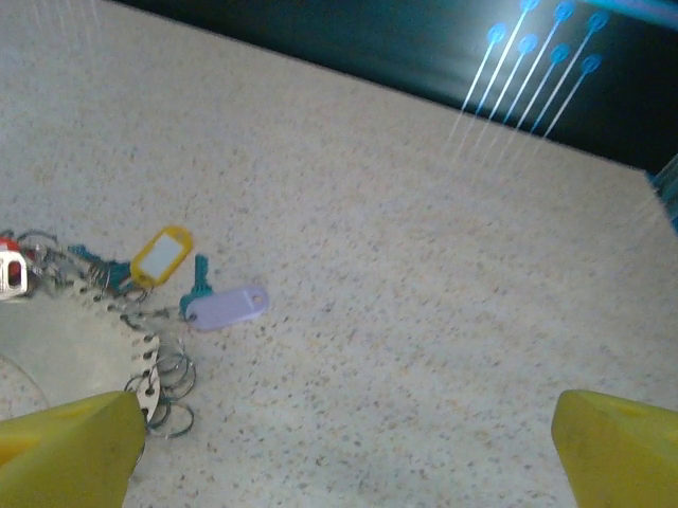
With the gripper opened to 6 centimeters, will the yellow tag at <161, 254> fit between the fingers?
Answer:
yes
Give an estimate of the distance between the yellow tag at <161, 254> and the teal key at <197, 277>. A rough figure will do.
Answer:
3 centimeters
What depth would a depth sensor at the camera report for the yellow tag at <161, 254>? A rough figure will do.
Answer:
26 centimeters
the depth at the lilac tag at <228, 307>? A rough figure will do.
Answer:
25 centimeters
